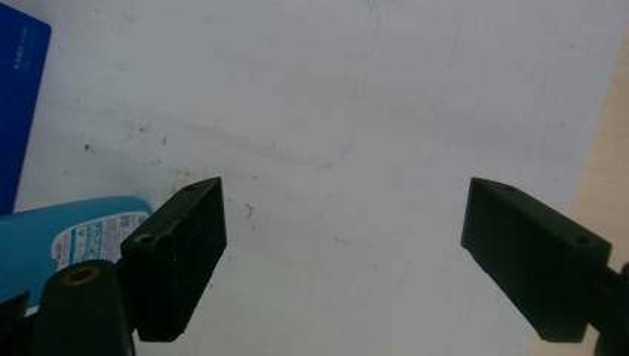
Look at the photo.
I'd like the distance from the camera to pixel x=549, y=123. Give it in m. 0.271
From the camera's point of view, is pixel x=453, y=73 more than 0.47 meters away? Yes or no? no
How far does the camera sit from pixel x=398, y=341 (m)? 0.298
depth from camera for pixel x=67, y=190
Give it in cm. 37.6
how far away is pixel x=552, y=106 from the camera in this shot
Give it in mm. 271
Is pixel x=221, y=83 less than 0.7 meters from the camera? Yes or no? yes
